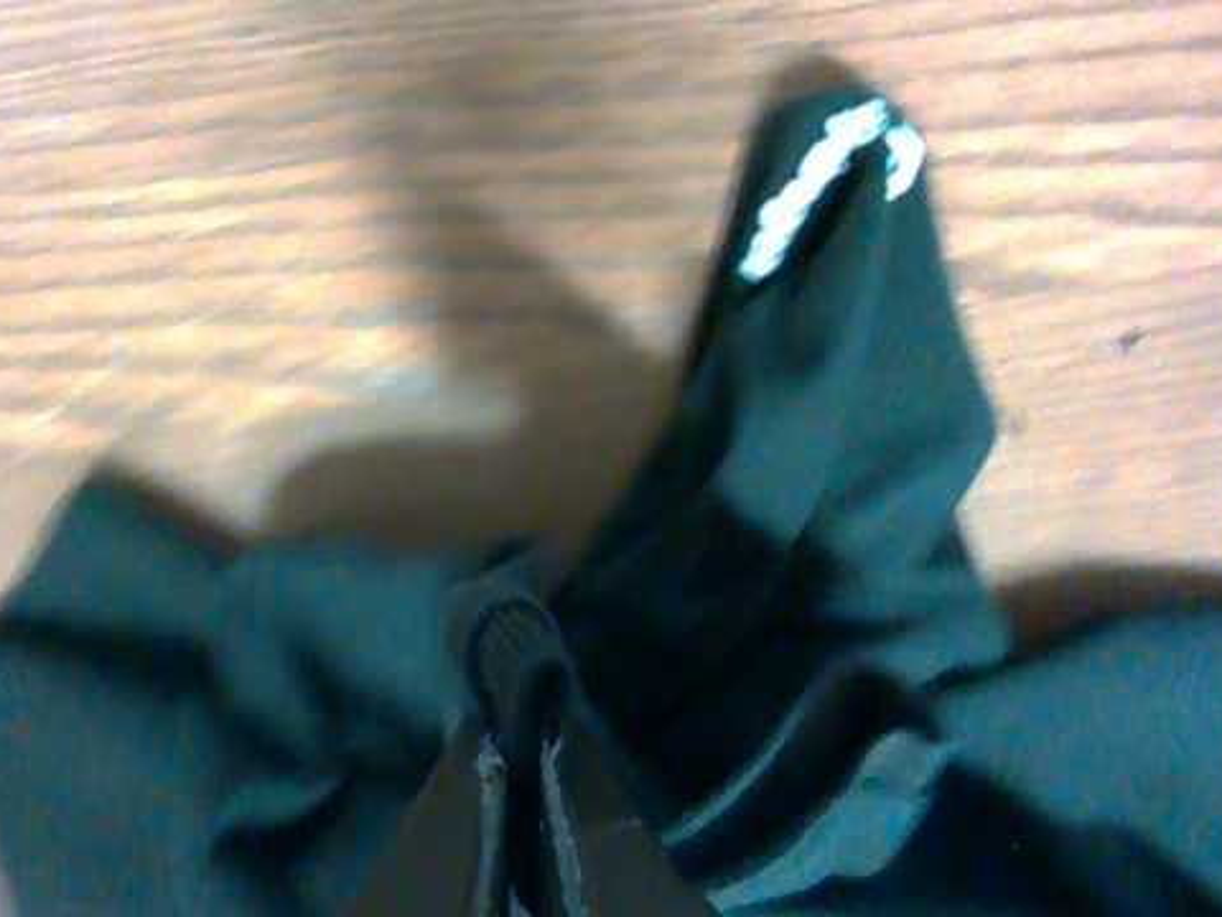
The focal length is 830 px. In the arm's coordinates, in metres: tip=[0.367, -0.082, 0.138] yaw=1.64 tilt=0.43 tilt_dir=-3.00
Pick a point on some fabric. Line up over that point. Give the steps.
Fabric: pixel (194, 704)
Where the gripper would land: (537, 569)
Gap right in the image: about -0.091 m
Gap up in the image: about -0.036 m
Image right, in the arm's axes = (cos(yaw), sin(yaw)) = (cos(1.64), sin(1.64)) = (-0.069, 0.998)
Image up, in the arm's axes = (-sin(yaw), cos(yaw)) = (-0.998, -0.069)
Move = gap right * image right + gap up * image up = -0.091 * (-0.069, 0.998) + (-0.036) * (-0.998, -0.069) = (0.042, -0.088) m
Goal = tip + move = (0.367, -0.082) + (0.042, -0.088) = (0.409, -0.170) m
Distance to move = sqrt(0.042^2 + (-0.088)^2) = 0.098 m
Lined up already (within 0.02 m)? 0.098 >= 0.02, so no
